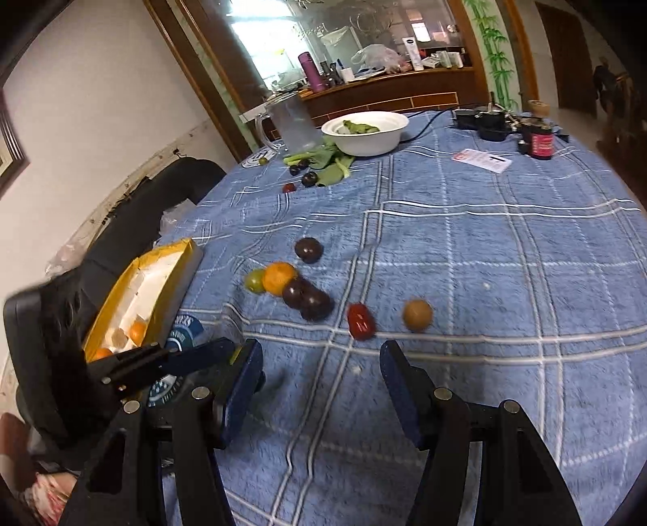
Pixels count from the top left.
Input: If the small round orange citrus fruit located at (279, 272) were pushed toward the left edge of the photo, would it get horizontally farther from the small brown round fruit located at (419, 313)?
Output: Yes.
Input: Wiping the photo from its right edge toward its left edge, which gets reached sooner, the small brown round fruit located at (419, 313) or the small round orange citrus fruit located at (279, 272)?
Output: The small brown round fruit.
